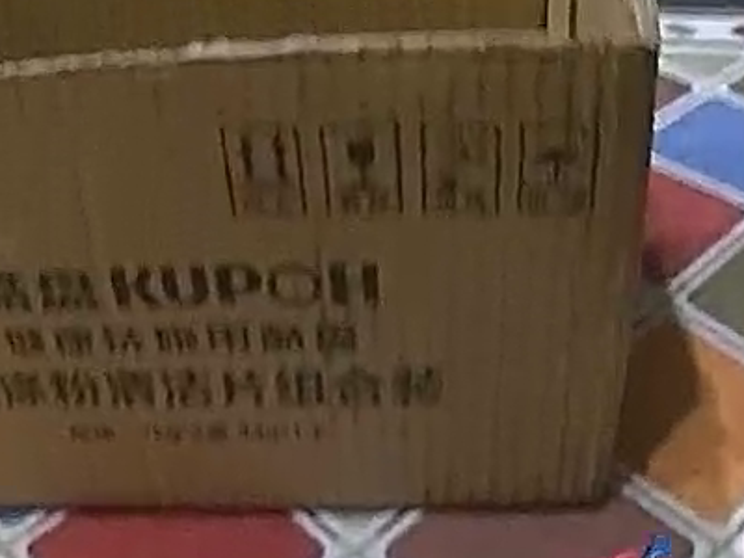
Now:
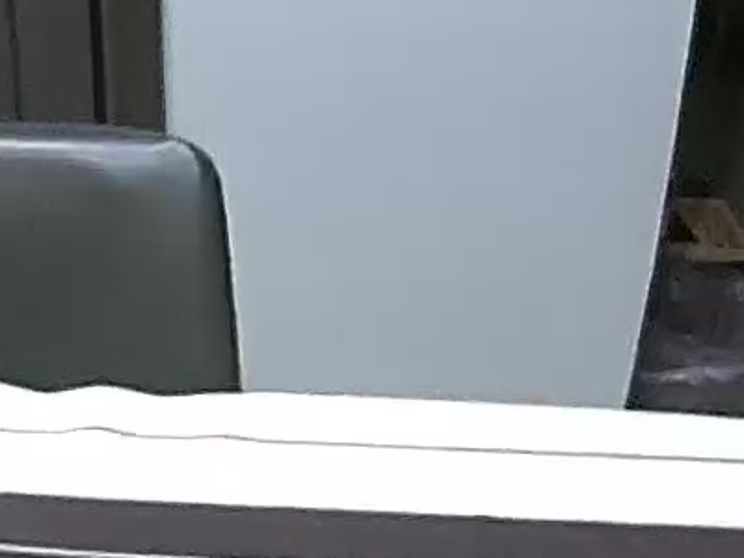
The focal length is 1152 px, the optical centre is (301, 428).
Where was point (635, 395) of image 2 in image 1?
hidden
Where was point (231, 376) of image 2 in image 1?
out of view
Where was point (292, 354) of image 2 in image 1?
hidden
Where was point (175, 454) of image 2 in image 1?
out of view
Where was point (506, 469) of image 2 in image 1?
out of view
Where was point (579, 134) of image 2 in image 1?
out of view
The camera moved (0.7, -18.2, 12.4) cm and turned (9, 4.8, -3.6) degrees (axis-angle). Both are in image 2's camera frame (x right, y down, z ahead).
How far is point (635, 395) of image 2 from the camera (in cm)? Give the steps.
In image 1: hidden, so can't triangulate
Depth by eye ~ 164.7 cm
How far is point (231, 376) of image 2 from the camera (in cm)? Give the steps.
In image 1: out of view, so can't triangulate
Depth by eye ~ 60.8 cm
